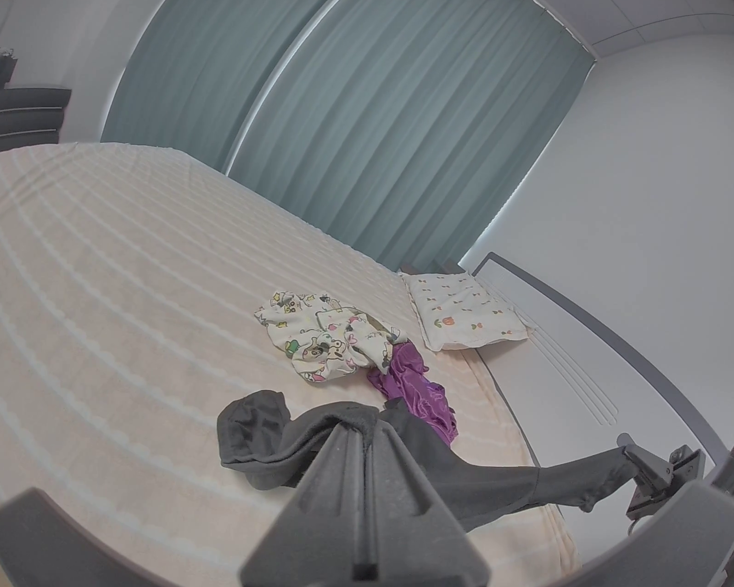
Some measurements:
(1) Give me the depth of the spot at 220,161.
[A] 3.05m [B] 6.66m [C] 14.55m [D] 1.40m
Solution: D
(2) At what distance from the camera does the spot at 293,144 appear?
[A] 1.39m [B] 2.75m
Solution: A
(3) What's the distance to the spot at 332,192 from the camera position?
[A] 1.53m [B] 0.81m
Solution: A
(4) Please report the distance between the lens and the spot at 457,174.
[A] 2.58m [B] 1.47m [C] 4.52m [D] 0.84m
Solution: B
(5) If I'm looking through this camera, how far away is the spot at 397,318?
[A] 0.88m [B] 0.56m
Solution: A
(6) Along the viewing direction, how far away is the spot at 283,159?
[A] 3.27m [B] 2.16m [C] 0.95m [D] 1.43m
Solution: D
